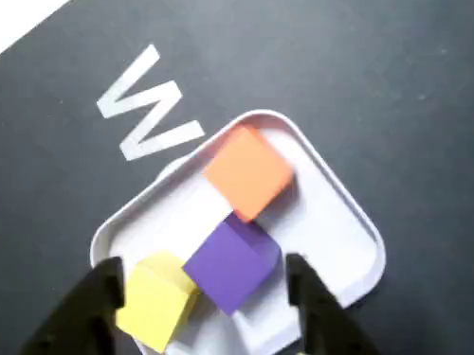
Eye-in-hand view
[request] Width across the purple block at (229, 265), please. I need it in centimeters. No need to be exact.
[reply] 3
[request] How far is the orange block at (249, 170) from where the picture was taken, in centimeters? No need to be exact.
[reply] 12
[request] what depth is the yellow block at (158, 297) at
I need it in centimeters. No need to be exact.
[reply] 12
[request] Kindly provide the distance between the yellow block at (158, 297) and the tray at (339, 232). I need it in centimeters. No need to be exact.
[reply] 8
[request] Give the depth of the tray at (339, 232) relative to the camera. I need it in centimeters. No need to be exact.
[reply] 14
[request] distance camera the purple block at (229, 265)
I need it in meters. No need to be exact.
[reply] 0.12
